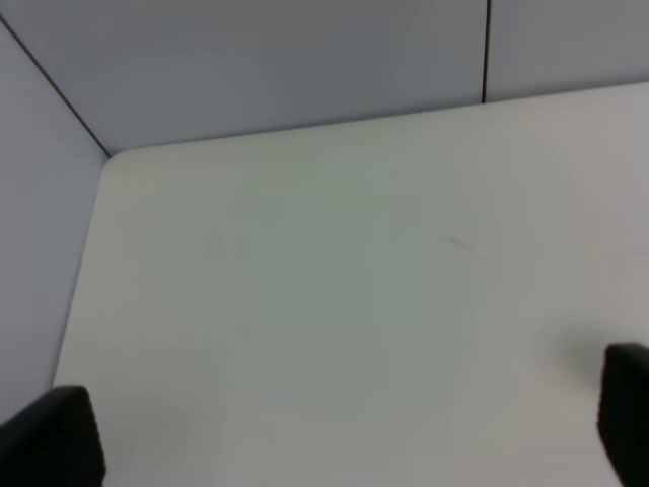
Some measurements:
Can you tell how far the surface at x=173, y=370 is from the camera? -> approximately 20.5 inches
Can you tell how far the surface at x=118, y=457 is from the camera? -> approximately 19.1 inches
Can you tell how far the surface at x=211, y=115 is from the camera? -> approximately 25.5 inches
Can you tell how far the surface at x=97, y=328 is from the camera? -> approximately 22.0 inches
